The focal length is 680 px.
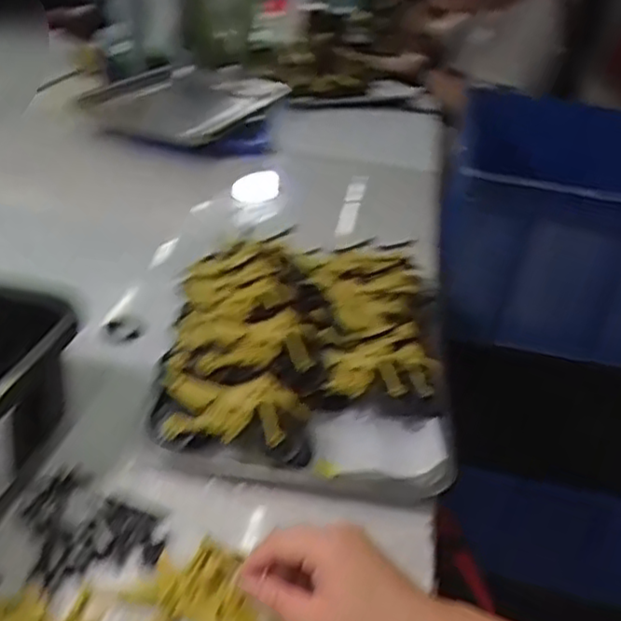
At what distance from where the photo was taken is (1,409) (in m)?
0.449

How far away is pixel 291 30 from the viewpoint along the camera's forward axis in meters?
2.001

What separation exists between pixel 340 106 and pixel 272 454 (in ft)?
3.748

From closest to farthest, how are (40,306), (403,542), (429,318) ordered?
(403,542)
(40,306)
(429,318)

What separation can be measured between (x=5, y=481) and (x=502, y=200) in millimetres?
596

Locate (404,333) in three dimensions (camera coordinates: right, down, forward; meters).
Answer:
(0.091, 0.022, 0.663)

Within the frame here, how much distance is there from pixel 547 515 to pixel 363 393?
24.19 inches

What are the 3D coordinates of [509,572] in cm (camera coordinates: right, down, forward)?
(33.3, 43.7, 114.5)

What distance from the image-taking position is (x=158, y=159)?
122.7 cm

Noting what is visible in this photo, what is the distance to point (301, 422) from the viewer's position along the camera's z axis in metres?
0.566

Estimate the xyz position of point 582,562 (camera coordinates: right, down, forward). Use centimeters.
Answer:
(43.7, 40.5, 110.1)

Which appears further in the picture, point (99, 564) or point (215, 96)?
point (215, 96)

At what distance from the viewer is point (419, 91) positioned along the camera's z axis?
166.7cm

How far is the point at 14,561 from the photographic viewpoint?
0.458 m

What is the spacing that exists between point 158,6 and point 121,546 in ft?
3.983

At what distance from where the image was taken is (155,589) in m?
0.450

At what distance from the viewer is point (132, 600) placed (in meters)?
0.444

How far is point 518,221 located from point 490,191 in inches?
2.05

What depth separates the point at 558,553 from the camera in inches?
43.43

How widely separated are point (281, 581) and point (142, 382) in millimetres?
302

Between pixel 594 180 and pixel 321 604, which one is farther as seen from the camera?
pixel 594 180

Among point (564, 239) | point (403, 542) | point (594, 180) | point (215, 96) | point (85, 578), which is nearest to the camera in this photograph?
point (85, 578)

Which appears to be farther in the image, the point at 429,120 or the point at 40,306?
the point at 429,120
